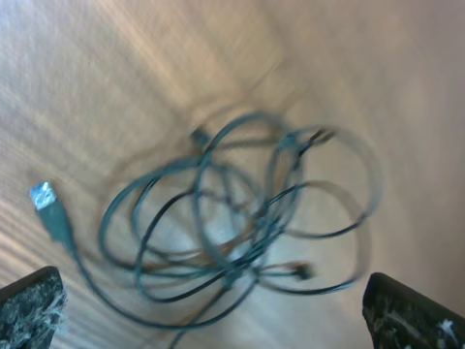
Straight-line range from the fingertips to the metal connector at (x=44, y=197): 149 millimetres.
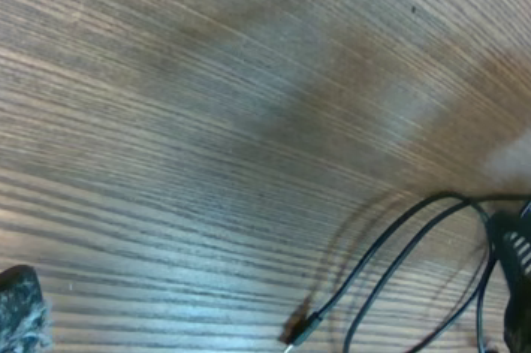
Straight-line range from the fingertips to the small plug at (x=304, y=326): 188 millimetres.
